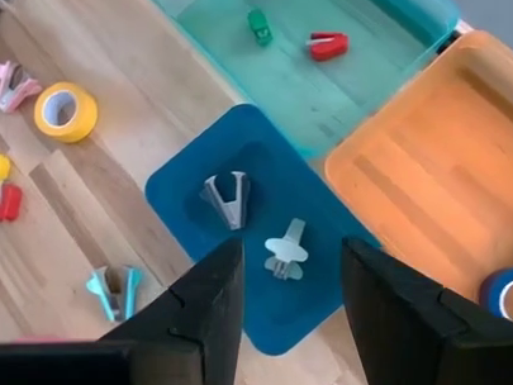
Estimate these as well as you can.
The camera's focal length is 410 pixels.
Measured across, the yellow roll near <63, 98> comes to 6.7 cm.
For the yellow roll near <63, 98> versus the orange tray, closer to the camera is the orange tray.
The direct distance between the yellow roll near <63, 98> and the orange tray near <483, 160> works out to 43.9 cm.
